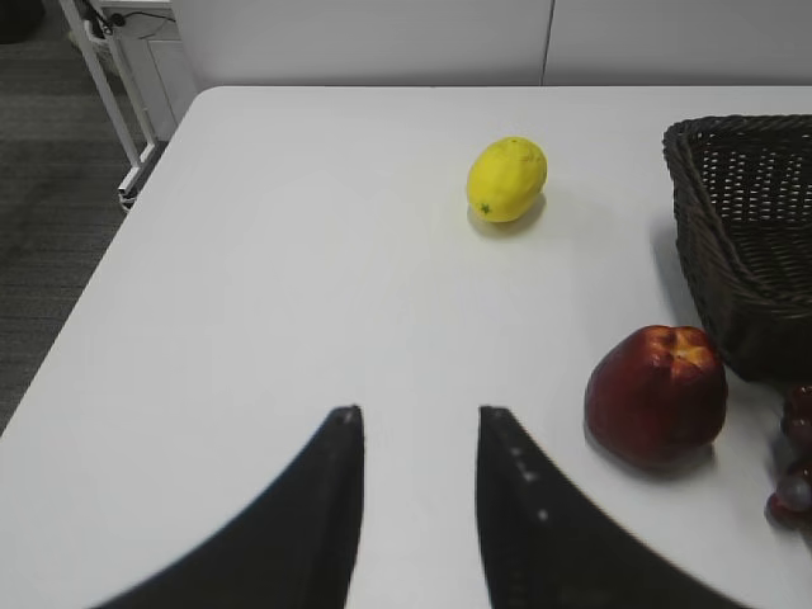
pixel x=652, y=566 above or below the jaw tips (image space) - below
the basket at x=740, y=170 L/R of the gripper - right
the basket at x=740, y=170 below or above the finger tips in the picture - above
